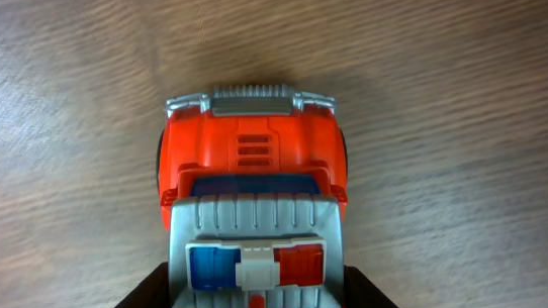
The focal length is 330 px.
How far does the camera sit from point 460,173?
0.147m

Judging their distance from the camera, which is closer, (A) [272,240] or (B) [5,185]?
(A) [272,240]

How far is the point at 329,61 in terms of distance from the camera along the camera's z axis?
129mm

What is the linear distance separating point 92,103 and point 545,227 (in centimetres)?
20.9

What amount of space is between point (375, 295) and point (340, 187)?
1.18 inches

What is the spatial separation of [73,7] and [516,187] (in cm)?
19.8

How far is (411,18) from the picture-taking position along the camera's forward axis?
127 mm

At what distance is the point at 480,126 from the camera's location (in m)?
0.142

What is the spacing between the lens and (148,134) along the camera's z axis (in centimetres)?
13.1

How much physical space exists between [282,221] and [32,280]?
14.0 cm

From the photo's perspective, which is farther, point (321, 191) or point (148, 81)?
point (148, 81)

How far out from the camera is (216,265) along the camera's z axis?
73 millimetres

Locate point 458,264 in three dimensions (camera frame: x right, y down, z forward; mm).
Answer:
(89, 54, 161)

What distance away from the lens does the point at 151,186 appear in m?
0.137

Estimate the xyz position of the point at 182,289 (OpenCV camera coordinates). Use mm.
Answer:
(-21, 31, 74)

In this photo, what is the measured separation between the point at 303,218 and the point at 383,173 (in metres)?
0.080

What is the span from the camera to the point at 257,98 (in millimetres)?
96

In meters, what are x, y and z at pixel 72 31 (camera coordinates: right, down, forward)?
(-0.075, -0.045, 0.118)

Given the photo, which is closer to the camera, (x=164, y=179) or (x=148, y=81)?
(x=164, y=179)

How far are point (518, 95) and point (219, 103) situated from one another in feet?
0.410

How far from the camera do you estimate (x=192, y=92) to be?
12.8 cm
